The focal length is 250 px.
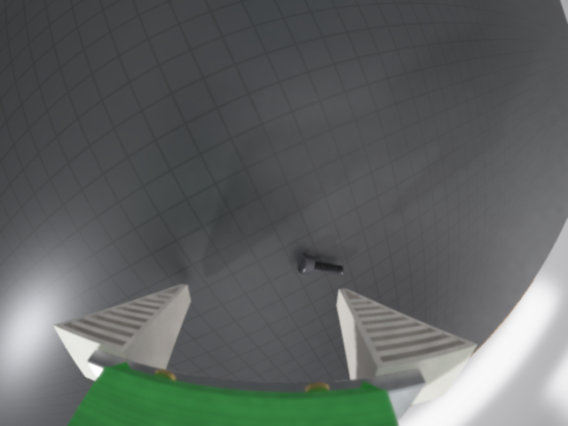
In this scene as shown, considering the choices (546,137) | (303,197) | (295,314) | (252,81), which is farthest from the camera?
(546,137)

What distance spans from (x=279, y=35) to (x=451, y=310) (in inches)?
10.23

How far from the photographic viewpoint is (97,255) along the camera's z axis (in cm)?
8.9

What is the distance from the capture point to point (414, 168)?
0.12 m

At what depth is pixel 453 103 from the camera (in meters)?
0.12

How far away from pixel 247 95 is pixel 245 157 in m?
0.03

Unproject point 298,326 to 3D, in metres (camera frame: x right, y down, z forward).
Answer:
(0.009, 0.066, 0.132)

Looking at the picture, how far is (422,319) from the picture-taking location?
0.570ft

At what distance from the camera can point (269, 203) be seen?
4.11 inches

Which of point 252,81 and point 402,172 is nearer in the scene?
point 252,81

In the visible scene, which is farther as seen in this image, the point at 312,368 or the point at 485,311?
the point at 485,311

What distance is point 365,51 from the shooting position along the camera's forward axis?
9.3 cm

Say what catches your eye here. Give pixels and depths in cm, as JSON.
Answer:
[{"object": "bolt", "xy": [310, 265], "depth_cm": 10.9}]

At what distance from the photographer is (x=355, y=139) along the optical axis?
106mm

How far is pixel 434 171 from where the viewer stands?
12.6cm

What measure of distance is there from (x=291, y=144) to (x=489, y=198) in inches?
7.04

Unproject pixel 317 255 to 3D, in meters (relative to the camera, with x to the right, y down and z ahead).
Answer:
(0.017, 0.021, 0.120)

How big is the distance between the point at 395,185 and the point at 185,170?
0.10 m
